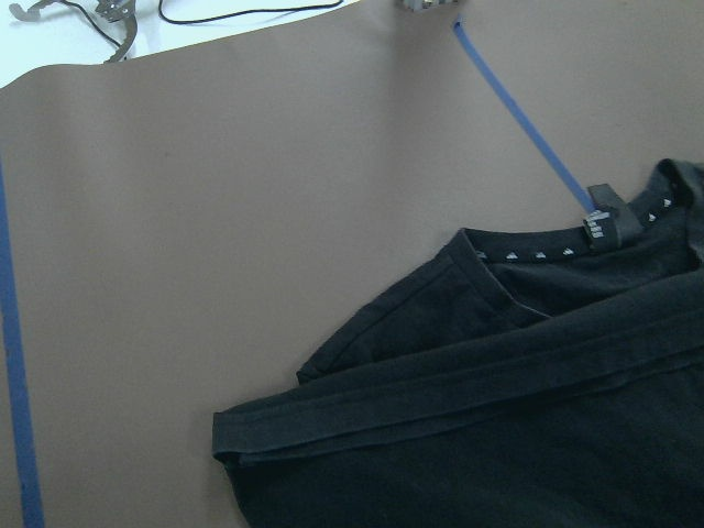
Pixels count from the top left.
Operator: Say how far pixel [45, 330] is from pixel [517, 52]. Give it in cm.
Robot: 44.0cm
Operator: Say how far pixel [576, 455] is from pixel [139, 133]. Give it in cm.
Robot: 37.9cm
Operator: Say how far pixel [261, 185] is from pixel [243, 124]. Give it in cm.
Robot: 6.3cm
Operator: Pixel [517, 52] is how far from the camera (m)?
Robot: 0.466m
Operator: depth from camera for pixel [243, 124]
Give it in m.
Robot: 0.409m
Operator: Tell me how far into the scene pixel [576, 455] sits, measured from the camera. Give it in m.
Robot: 0.291m
